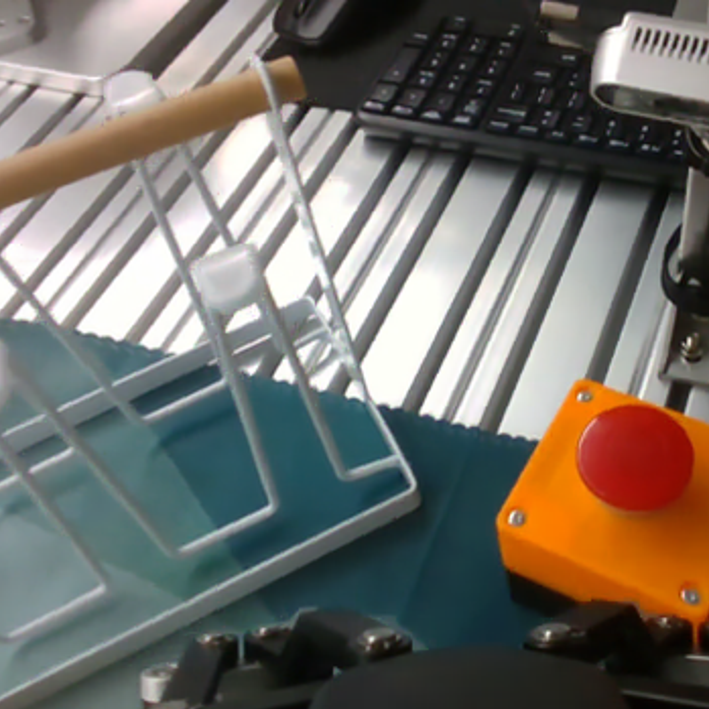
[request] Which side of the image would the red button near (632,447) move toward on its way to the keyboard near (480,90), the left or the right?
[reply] left
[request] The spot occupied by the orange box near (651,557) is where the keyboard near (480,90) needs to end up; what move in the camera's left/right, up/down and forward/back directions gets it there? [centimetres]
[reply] right 5.9, down 22.8, back 23.9
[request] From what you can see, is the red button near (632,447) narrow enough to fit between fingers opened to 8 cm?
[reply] yep
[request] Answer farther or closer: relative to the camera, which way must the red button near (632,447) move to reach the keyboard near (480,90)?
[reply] farther
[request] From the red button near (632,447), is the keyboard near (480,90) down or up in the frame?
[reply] up
